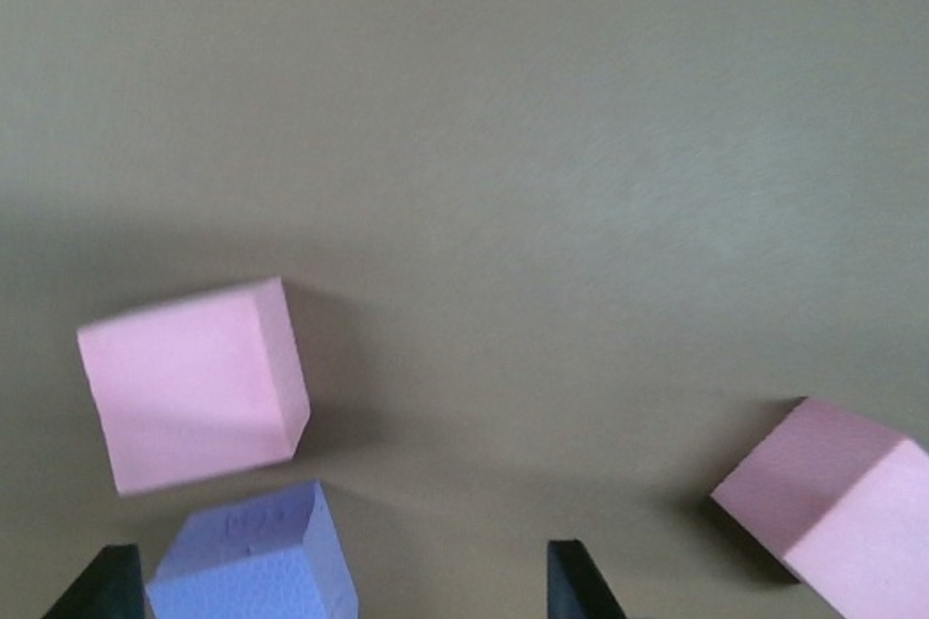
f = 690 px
Distance from the claw tips to the purple block at [255, 612] is estimated at 9.8 cm.
